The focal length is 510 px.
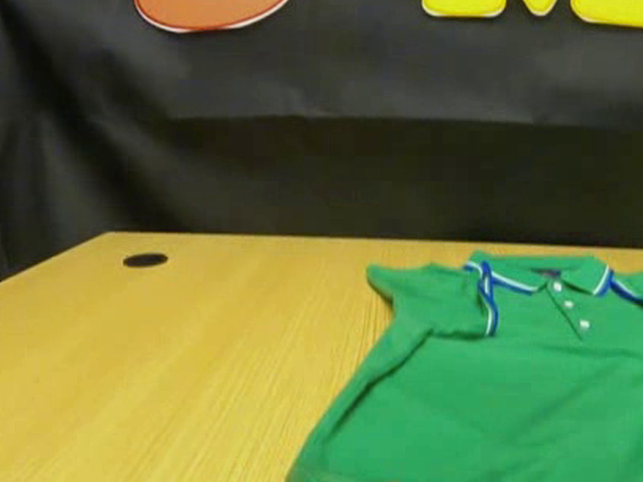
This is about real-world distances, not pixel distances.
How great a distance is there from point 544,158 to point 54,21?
0.838m

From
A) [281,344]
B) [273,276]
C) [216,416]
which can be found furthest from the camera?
[273,276]

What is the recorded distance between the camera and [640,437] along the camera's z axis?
204 millimetres

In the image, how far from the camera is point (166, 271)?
1.873ft

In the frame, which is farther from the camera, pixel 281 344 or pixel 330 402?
pixel 281 344

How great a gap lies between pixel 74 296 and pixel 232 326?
20.3 centimetres

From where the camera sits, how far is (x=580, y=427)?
0.724 ft

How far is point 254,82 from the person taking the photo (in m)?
0.705

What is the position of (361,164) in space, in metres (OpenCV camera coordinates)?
(0.054, -0.121, 0.689)

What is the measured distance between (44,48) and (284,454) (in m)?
0.861

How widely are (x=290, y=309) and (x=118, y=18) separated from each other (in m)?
0.653

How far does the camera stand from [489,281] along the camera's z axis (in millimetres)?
455

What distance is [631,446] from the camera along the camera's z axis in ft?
0.650

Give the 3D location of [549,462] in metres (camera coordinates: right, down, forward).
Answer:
(0.105, 0.115, 0.196)

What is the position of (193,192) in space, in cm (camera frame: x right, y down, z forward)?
(-19.4, -8.5, 74.6)

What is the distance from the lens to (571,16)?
0.576 meters

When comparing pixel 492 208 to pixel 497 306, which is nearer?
pixel 497 306

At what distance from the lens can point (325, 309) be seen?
1.455 feet

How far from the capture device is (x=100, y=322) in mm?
419

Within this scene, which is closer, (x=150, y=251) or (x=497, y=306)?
(x=497, y=306)

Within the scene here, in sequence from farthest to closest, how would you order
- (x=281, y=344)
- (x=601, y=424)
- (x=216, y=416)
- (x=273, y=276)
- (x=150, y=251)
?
(x=150, y=251) > (x=273, y=276) > (x=281, y=344) > (x=216, y=416) > (x=601, y=424)

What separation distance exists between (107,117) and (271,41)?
29.1cm

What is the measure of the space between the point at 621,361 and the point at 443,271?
0.759ft
